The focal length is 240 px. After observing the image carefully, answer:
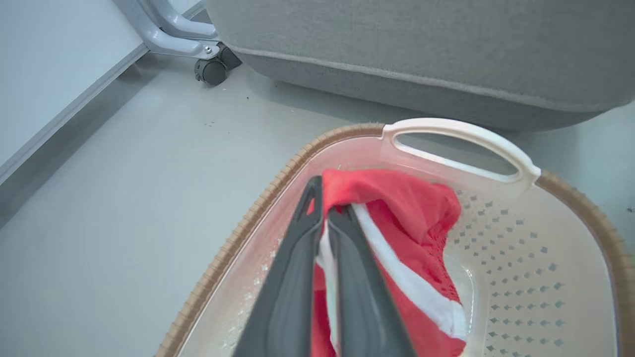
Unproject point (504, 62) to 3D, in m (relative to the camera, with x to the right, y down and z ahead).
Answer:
(0.177, -0.102, 0.227)

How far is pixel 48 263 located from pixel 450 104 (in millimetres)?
663

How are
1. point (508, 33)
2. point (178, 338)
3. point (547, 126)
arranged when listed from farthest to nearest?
point (547, 126) > point (508, 33) > point (178, 338)

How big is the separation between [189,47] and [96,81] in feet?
0.647

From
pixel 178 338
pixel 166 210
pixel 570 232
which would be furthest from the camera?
pixel 166 210

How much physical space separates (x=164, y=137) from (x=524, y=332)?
60.5 centimetres

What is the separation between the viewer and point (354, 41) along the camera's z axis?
280 mm

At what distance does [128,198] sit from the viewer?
424 millimetres

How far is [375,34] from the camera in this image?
26.2cm

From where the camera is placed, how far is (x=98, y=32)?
1.504ft

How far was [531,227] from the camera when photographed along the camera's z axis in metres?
0.192

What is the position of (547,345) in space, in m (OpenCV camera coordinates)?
(0.172, 0.133, 0.171)

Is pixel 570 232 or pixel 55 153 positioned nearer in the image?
pixel 570 232

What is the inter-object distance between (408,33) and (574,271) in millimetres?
244

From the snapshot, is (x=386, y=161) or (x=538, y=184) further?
(x=386, y=161)

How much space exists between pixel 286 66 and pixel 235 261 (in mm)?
296

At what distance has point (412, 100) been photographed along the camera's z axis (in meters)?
0.324

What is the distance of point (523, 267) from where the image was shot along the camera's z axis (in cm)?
21.0

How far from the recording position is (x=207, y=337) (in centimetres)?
16.1

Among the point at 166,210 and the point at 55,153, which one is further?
the point at 55,153

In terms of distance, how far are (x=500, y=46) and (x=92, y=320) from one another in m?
0.591

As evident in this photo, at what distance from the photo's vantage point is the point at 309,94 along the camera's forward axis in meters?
0.485

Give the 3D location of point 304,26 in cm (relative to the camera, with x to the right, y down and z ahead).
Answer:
(-1.6, -17.3, 29.3)
